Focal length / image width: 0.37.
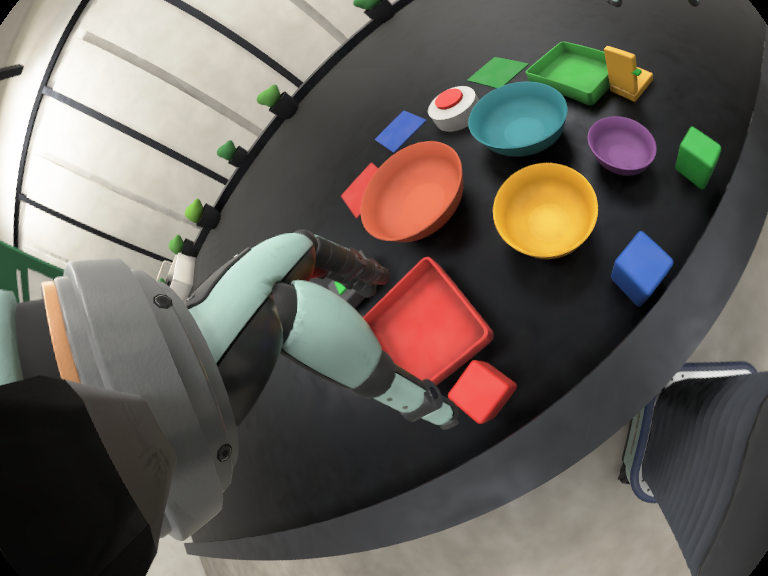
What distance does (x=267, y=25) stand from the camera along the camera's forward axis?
5.508ft

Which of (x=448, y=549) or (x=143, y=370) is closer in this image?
(x=143, y=370)

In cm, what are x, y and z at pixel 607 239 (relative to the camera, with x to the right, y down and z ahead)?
(25.9, -5.6, 24.9)

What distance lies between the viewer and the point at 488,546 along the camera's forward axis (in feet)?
2.40

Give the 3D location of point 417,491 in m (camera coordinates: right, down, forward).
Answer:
(0.037, 0.224, 0.251)

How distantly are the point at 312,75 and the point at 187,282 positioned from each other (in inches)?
50.63

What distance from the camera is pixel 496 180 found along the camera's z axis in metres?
0.37

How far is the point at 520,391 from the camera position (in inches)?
10.62

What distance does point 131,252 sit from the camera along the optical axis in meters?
2.54

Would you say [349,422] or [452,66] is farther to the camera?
[452,66]

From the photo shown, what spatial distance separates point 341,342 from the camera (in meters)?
0.08

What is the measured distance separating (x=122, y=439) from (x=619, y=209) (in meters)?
0.40

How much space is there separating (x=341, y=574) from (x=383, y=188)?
6.453ft

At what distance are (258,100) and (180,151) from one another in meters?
2.00

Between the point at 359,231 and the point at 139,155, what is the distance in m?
3.18

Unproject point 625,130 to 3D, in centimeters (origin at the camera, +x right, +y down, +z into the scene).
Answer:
(32.3, -21.1, 23.3)

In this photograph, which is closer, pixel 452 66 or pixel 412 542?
pixel 452 66

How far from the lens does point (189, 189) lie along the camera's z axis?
98.56 inches

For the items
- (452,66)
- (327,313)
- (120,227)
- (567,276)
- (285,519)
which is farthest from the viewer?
(120,227)

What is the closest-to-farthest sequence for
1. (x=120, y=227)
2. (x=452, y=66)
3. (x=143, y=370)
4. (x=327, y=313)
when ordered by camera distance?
1. (x=143, y=370)
2. (x=327, y=313)
3. (x=452, y=66)
4. (x=120, y=227)

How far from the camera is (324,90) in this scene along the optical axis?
39.40 inches

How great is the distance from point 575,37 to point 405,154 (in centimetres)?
49.1

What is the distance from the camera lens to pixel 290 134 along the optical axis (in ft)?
3.38
